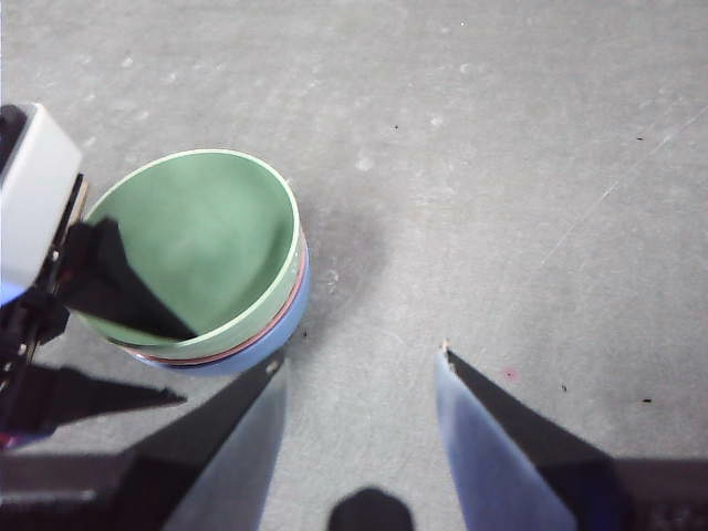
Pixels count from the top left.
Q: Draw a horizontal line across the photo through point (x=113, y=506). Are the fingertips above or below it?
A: above
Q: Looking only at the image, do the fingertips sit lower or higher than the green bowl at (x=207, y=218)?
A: lower
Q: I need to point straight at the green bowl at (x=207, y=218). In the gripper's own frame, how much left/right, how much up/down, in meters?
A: left 0.114 metres / down 0.029 metres
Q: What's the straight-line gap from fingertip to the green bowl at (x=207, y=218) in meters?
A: 0.275 metres
